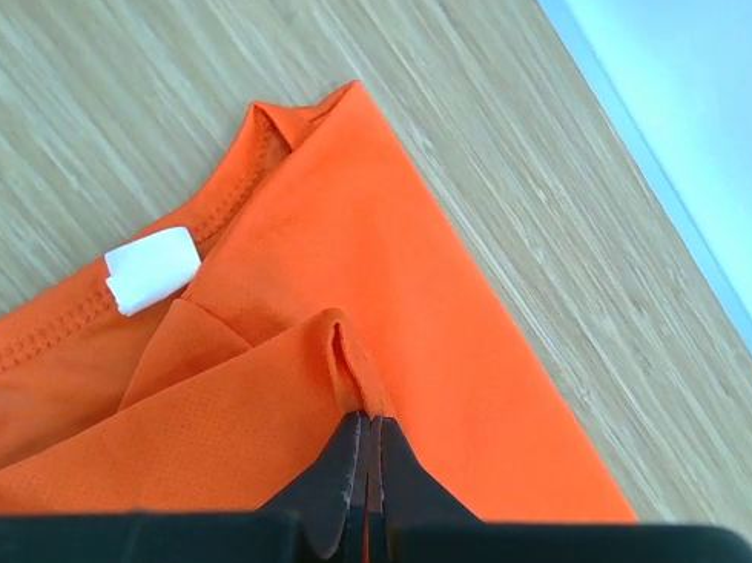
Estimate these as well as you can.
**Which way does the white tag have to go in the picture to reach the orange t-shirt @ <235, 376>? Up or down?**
down

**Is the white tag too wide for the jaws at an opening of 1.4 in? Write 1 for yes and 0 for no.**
0

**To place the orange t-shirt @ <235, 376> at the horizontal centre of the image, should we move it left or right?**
right

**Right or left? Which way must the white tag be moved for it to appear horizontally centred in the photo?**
right

